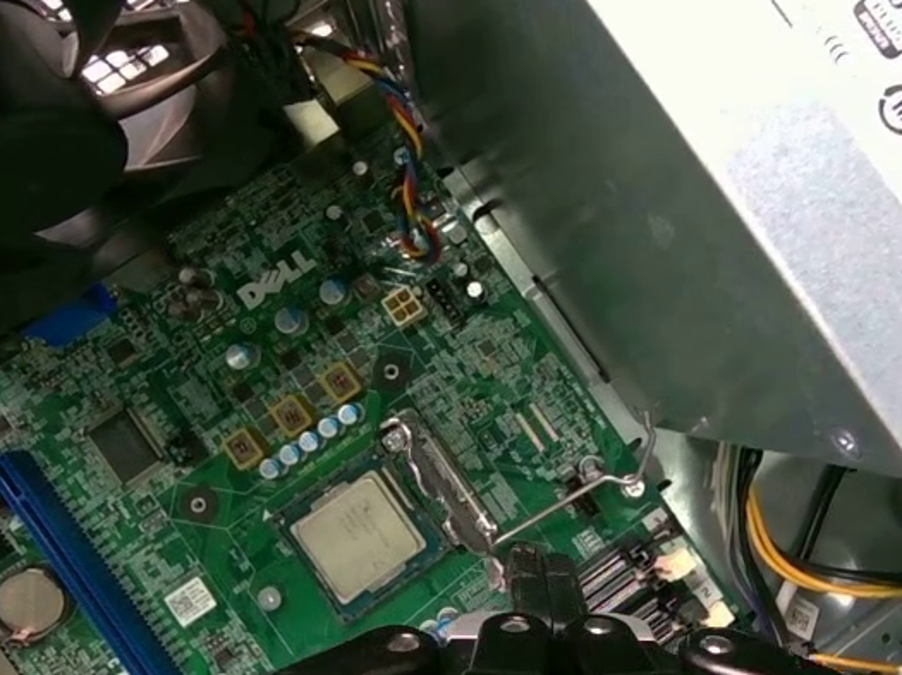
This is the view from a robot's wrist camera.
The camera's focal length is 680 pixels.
Prompt: Suppose the left side of the image were blacked out. Would the fan be hidden?
(a) no
(b) yes
Response: b

Prompt: Rejecting the object shown higher in the frame, which of the chip at pixel (129, 454) or the fan would be chosen?
(a) the chip
(b) the fan
Response: a

